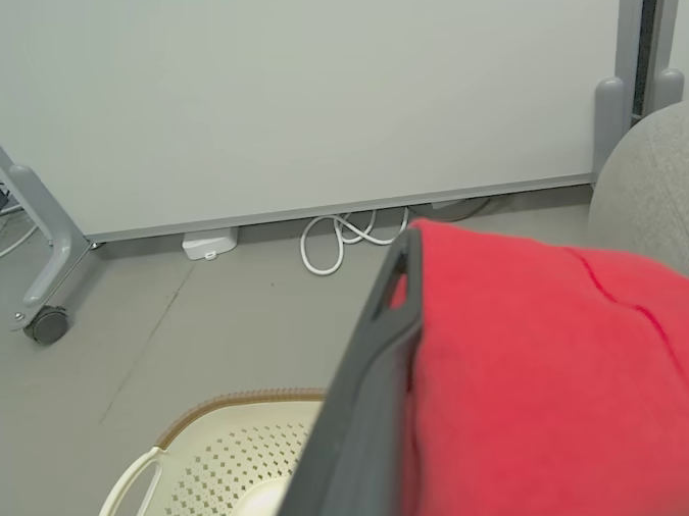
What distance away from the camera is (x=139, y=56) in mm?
726

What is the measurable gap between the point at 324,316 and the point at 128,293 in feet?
1.301

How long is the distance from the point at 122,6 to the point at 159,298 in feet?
1.570

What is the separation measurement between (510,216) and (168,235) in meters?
0.684

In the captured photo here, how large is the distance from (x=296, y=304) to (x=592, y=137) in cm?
53.4

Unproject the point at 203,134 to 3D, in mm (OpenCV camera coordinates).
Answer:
(-216, -194, 804)

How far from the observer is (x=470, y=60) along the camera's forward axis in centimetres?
64.5

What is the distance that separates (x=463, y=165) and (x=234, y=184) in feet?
1.261

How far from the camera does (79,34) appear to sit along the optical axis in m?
0.718

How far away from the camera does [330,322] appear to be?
78.7cm

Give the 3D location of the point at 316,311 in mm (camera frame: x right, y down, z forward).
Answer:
(-41, 83, 810)

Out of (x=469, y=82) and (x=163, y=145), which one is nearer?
(x=469, y=82)

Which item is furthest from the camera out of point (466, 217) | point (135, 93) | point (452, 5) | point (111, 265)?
point (111, 265)

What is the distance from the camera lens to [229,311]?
86.7cm

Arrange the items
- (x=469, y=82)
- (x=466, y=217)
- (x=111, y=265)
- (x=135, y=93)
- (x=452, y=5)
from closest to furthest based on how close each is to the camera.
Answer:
(x=452, y=5) → (x=469, y=82) → (x=135, y=93) → (x=466, y=217) → (x=111, y=265)

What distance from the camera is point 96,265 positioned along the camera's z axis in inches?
41.87

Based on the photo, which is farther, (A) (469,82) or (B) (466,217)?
(B) (466,217)

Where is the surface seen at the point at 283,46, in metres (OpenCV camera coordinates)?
(-0.083, -0.289, 0.679)

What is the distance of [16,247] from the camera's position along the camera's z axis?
3.957 feet

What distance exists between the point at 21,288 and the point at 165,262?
30.4cm

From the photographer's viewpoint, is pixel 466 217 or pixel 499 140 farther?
pixel 466 217

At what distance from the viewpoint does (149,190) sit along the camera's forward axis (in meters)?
0.906

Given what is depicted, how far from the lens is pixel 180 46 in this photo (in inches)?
27.80
